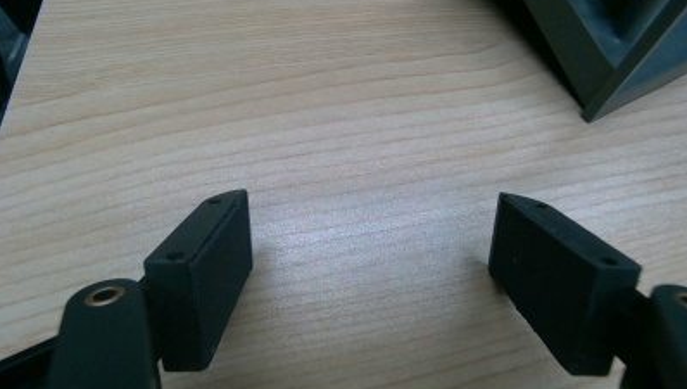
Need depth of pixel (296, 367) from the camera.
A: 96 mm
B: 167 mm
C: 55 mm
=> A
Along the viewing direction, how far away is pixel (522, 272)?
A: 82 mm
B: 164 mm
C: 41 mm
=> A
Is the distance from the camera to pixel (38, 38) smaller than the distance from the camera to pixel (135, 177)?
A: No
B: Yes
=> A
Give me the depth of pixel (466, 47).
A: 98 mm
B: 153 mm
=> B
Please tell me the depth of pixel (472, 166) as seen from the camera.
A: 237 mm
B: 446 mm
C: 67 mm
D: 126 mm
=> D
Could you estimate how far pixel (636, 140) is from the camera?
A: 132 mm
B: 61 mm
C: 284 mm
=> A
